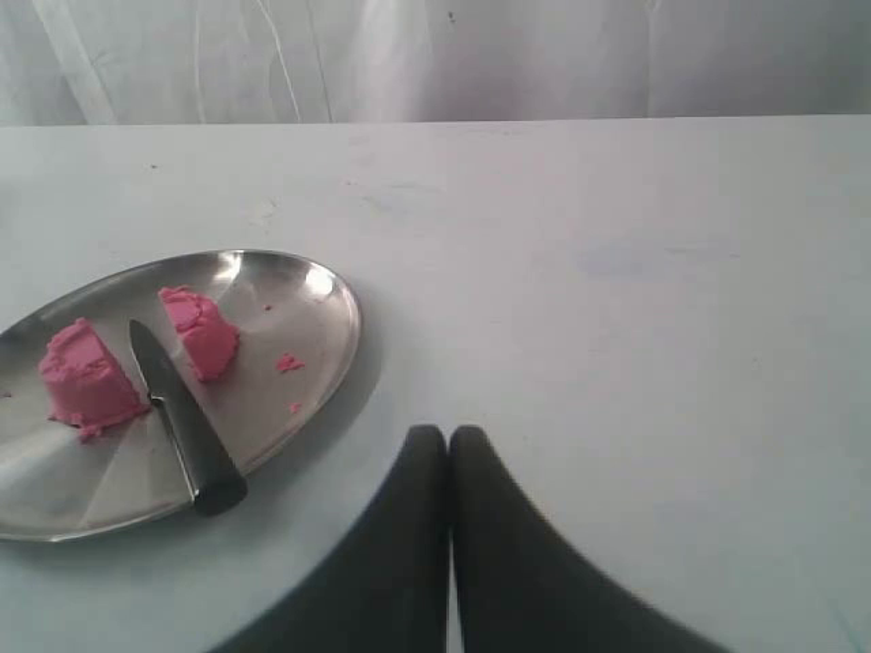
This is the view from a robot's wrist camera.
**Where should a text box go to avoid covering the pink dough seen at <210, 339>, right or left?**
right

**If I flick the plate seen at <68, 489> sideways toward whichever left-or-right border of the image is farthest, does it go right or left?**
right

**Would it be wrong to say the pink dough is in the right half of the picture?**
yes

